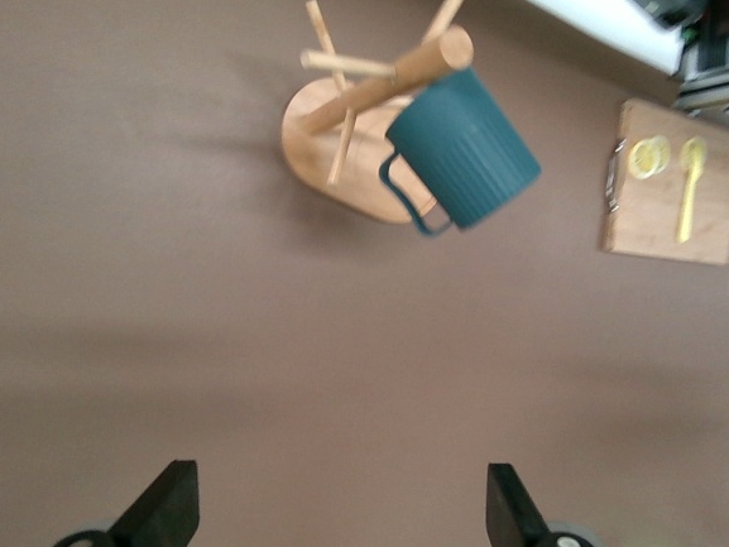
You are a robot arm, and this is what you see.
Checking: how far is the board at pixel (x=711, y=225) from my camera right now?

I'd estimate 0.860 m.

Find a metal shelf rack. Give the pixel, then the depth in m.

I'd need a view that shows the metal shelf rack, and this one doesn't.

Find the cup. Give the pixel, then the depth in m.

(x=461, y=152), 0.337 m

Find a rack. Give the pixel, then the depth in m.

(x=397, y=73), 0.349 m

